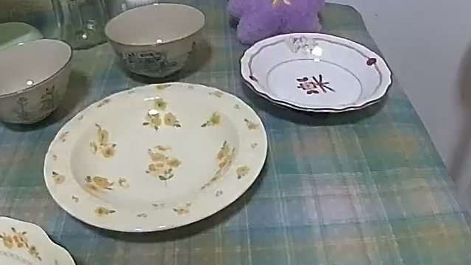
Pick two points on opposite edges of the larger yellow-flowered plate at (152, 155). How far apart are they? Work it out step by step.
True size ≈ 20.4 cm
Opposite edges: (46, 180), (265, 134)
Size in pixels = √((265 - 46)² + (180 - 134)²) = 224 px
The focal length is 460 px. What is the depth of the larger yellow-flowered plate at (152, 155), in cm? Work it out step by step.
Distance from the camera = focal length × true size / size in pixels = 460 × 20.4 / 224 = 41.9 cm
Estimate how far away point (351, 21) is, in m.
0.681
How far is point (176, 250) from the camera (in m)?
0.362
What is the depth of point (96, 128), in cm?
45.3
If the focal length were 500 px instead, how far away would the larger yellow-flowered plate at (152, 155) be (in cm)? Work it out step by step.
Distance from the camera = focal length × true size / size in pixels = 500 × 20.4 / 224 = 45.5 cm
